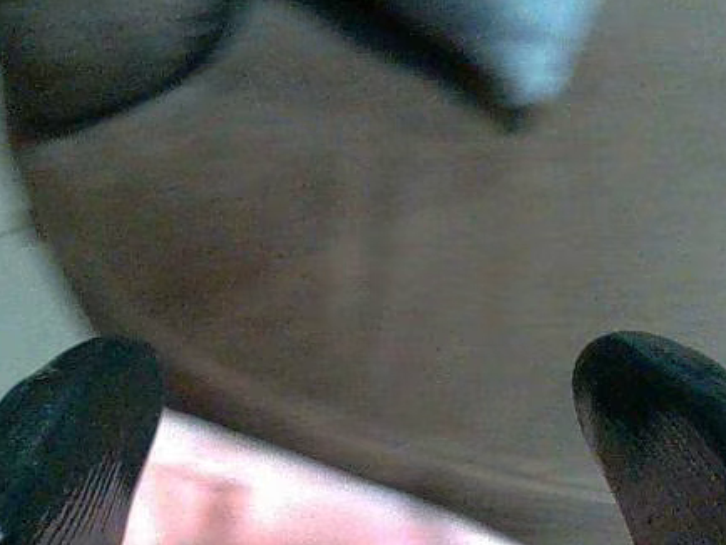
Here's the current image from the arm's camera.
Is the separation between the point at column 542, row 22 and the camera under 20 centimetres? Nope
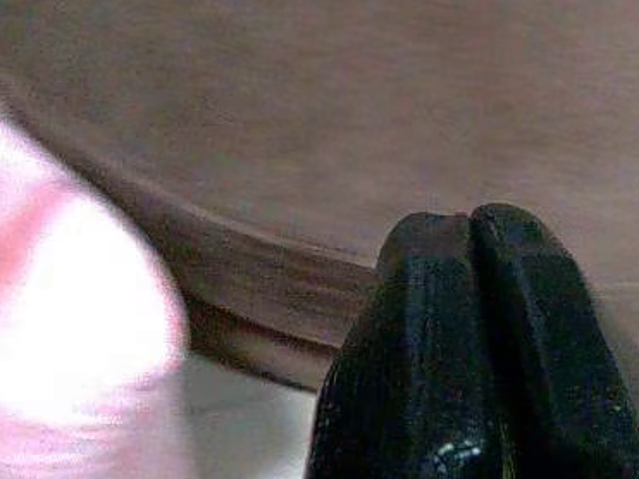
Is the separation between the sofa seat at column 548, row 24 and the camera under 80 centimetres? Yep
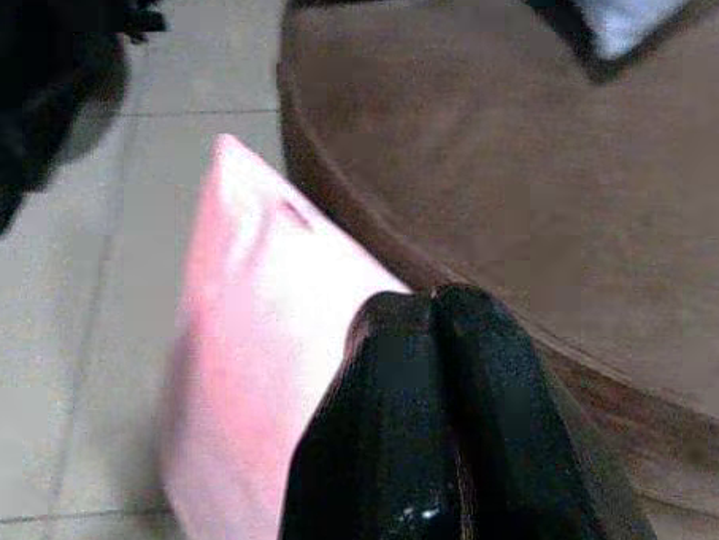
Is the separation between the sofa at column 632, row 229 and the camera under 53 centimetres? Yep
